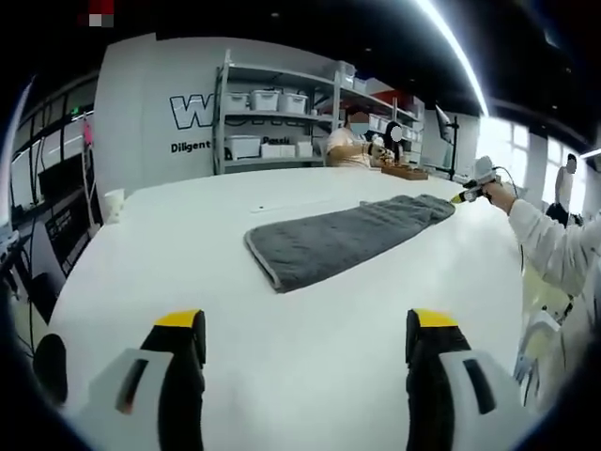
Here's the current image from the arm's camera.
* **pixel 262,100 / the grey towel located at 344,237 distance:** 210.5 cm
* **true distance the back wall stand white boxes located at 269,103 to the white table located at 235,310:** 225.0 cm
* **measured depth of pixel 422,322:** 8.1 cm
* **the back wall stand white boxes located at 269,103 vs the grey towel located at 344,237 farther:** the back wall stand white boxes
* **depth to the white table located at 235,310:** 19.6 cm
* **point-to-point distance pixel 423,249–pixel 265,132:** 279.3 cm
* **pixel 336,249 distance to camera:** 31.3 cm
